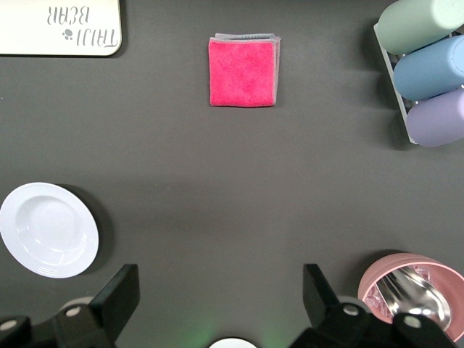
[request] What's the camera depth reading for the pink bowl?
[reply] Roughly 524mm.
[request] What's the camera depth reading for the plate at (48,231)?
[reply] Roughly 628mm.
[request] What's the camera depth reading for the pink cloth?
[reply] Roughly 499mm.
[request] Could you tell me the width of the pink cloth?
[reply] Roughly 123mm.
